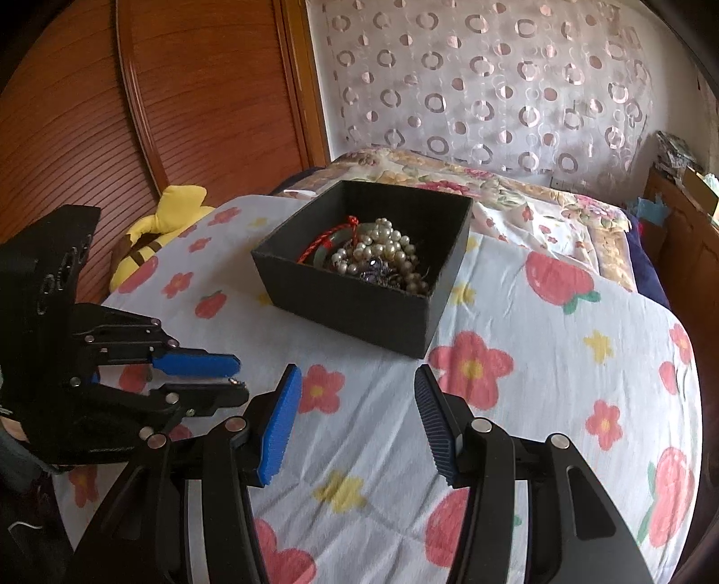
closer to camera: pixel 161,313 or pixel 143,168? pixel 161,313
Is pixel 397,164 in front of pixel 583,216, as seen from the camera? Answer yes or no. no
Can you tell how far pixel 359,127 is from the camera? about 1.842 metres
